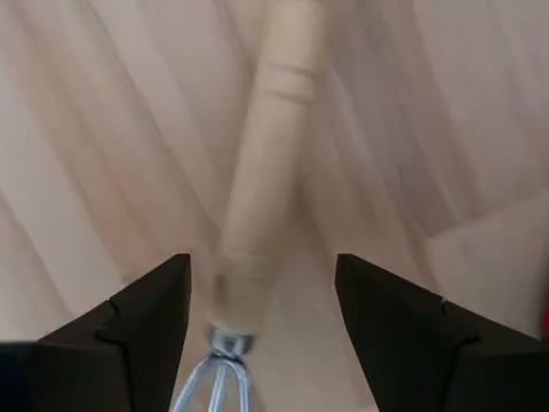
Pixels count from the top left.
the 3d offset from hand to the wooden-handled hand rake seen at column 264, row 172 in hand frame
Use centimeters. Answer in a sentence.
Expressed in the hand's own frame, the displacement to the wooden-handled hand rake seen at column 264, row 172 is 0.1 cm to the left, 3.0 cm up and 0.2 cm forward.
